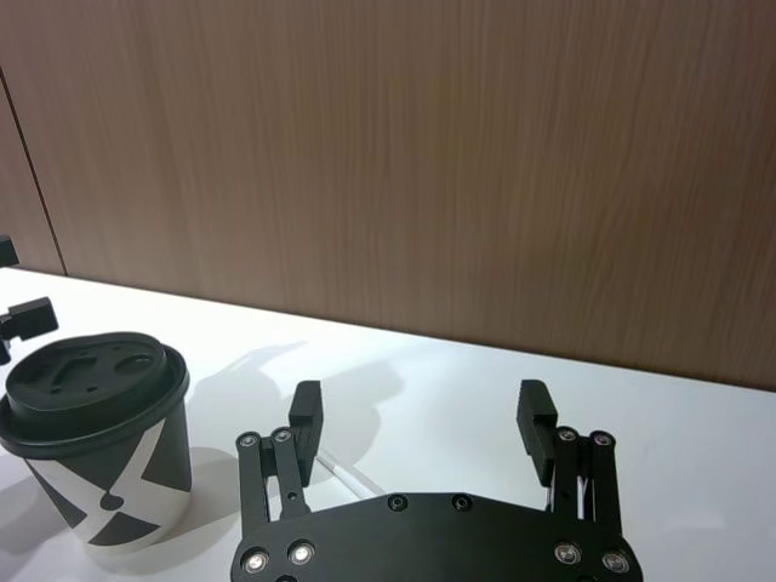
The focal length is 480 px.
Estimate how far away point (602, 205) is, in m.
0.371
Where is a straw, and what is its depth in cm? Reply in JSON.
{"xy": [342, 473], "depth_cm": 31.9}
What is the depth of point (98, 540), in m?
0.254
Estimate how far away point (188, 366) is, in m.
0.433
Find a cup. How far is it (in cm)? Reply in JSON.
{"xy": [103, 450], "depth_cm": 22.3}
